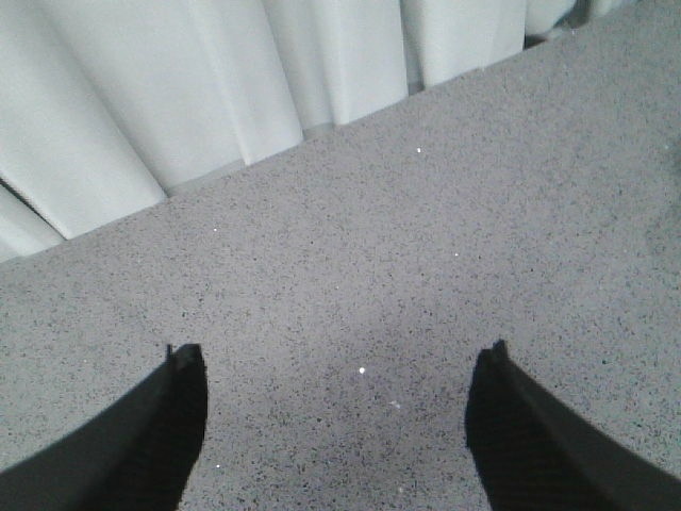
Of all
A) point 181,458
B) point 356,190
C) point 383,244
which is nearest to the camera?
point 181,458

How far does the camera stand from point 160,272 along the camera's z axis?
496 mm

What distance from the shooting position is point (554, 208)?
505mm

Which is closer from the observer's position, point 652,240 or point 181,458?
point 181,458

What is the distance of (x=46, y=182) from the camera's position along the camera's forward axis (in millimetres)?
457

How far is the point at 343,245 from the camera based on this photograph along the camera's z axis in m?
0.498

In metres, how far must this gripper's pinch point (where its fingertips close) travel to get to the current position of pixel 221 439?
0.336

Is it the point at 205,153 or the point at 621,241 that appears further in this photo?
the point at 205,153

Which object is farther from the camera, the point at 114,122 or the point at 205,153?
the point at 205,153

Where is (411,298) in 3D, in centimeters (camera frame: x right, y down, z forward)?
(6.2, 5.7, 46.4)

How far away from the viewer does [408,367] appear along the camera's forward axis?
0.431 meters

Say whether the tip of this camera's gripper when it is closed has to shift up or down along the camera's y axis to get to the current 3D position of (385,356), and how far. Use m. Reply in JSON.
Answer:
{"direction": "down", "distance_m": 0.069}

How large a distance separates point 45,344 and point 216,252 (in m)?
0.166

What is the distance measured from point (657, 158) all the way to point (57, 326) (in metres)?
0.591

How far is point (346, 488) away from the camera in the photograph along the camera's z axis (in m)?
0.388

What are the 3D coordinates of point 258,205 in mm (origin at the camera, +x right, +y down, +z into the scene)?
(-84, -29, 529)

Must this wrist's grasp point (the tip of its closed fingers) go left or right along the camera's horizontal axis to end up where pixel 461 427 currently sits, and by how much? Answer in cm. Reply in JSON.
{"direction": "right", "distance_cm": 9.2}

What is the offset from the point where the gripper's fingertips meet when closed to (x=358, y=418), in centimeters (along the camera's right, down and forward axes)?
(1.3, 11.2, 29.7)

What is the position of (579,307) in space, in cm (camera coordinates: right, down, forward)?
(20.3, 6.2, 45.1)

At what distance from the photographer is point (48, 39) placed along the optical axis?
15.11 inches

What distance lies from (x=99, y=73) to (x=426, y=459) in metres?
0.400

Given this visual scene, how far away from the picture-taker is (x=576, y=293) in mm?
458

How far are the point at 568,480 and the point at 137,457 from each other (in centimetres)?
6.0

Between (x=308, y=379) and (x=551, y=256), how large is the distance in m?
0.244

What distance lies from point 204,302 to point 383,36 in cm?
30.1

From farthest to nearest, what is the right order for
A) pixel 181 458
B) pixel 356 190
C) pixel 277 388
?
pixel 356 190 > pixel 277 388 > pixel 181 458

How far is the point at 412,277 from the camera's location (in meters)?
0.475
